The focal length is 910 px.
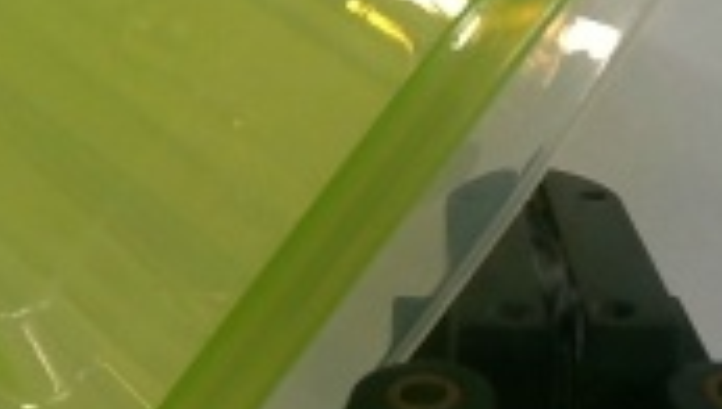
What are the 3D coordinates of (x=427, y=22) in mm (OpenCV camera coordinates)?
(10, -27, 135)

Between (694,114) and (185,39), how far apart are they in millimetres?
84

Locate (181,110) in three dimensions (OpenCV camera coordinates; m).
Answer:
(-0.029, -0.015, 0.151)

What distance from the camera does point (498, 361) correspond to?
7.7cm

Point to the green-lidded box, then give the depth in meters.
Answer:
(43, 52), 0.167 meters

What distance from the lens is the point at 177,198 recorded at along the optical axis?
0.145m

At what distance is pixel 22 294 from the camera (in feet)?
0.501

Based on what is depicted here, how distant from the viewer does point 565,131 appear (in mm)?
111

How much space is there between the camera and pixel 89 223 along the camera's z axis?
151mm

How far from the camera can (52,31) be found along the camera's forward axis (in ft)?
0.547

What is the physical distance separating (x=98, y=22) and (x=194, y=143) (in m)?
0.034

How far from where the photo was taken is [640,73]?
120 millimetres

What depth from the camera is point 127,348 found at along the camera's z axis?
0.140 meters
